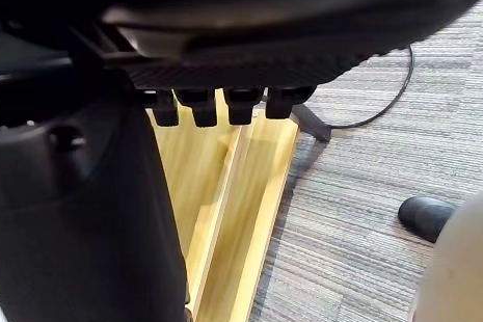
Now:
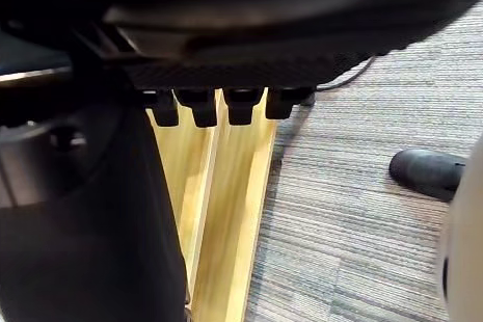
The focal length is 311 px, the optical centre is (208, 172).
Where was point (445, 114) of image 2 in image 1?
[458, 166]
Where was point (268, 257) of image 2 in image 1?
[271, 284]
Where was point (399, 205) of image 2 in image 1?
[405, 249]
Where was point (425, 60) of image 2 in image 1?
[443, 111]
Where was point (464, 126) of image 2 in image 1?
[476, 180]
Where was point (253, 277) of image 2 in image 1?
[255, 303]
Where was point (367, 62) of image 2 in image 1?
[385, 103]
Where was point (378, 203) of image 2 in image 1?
[385, 245]
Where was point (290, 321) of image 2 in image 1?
out of view
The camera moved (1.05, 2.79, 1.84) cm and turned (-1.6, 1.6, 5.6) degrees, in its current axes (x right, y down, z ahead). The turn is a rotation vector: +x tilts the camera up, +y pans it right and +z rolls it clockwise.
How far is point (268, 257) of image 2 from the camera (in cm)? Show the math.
In image 1: (271, 284)
Lens distortion: small
With the camera's turn undone = (271, 284) rotated by (1.6, -1.6, -5.6) degrees = (272, 268)
Shift in y = 268 - 257 = 11 px
Pixels from centre = 268 - 172 = 96 px
Depth = (focal length * move down - pixels from centre * move ahead) / shift = (311 * 2.79 - 96 * 1.84) / 11 = (867.69 - 176.64) / 11 = 691.05 / 11 = 62.8 cm
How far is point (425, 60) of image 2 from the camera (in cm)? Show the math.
In image 1: (443, 111)
Lens distortion: small
With the camera's turn undone = (443, 111) rotated by (1.6, -1.6, -5.6) degrees = (424, 81)
Shift in y = 81 - 60 = 21 px
Pixels from centre = 81 - 172 = -91 px
Depth = (focal length * move down - pixels from centre * move ahead) / shift = (311 * 2.79 - (-91) * 1.84) / 21 = (867.69 - (-167.44)) / 21 = 1035.13 / 21 = 49.3 cm
